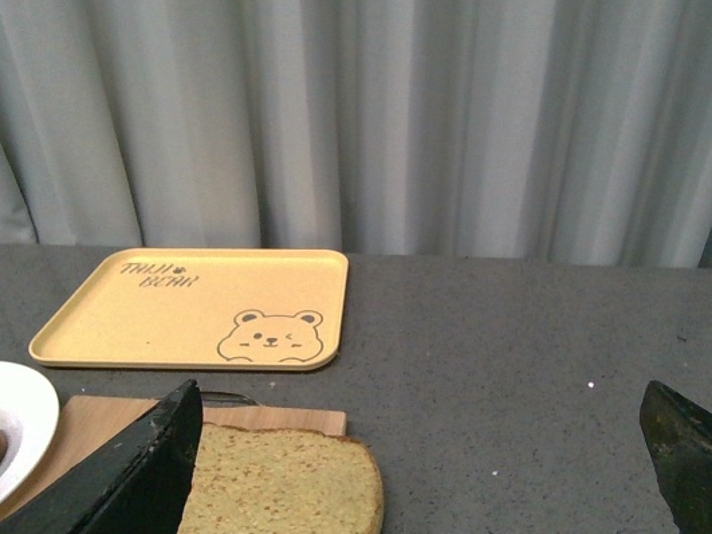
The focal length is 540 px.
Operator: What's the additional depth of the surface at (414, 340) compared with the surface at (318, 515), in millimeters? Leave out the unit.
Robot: 212
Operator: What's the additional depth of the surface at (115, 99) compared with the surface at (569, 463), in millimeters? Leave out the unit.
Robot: 249
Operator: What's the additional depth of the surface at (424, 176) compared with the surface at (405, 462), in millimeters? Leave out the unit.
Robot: 269
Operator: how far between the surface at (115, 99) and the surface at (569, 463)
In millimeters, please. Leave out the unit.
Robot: 635
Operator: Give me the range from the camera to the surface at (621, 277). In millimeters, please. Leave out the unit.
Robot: 662
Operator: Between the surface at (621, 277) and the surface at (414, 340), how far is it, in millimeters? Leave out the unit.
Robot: 300
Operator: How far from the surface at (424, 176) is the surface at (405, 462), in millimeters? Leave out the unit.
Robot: 383
